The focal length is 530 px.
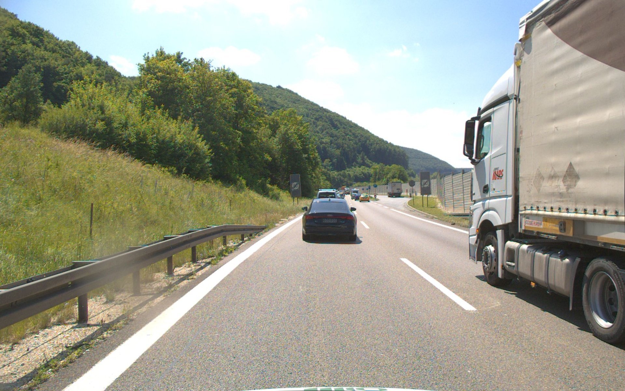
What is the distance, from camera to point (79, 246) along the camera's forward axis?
1138cm

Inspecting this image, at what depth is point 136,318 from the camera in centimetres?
652

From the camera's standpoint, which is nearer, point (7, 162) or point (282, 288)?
point (282, 288)

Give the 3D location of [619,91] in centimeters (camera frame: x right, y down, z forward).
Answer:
(318, -102, 554)

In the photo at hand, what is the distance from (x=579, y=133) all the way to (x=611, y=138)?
65 cm

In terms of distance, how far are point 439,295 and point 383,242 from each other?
29.9ft

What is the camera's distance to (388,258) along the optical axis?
13051 millimetres

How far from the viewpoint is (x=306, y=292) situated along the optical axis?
8.35 m

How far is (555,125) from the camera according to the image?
6911 millimetres

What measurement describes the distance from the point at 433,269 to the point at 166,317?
6.36 meters

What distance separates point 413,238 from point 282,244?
216 inches

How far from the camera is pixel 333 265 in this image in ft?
38.1

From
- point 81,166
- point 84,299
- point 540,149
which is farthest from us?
point 81,166

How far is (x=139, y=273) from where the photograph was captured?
855cm

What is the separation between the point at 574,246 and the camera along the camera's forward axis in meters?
7.46

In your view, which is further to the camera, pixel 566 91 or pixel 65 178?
pixel 65 178

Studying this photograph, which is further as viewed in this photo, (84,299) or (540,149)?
(540,149)

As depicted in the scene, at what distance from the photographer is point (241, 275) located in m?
10.2

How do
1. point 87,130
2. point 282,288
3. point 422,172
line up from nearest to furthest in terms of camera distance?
point 282,288 → point 87,130 → point 422,172

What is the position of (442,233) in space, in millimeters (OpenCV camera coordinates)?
(5112, 1590, 21535)

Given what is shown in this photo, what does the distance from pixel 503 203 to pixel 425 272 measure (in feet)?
8.39

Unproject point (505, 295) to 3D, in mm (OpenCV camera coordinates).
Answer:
(2953, 1543, 8259)

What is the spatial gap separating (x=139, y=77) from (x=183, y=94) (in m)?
6.87
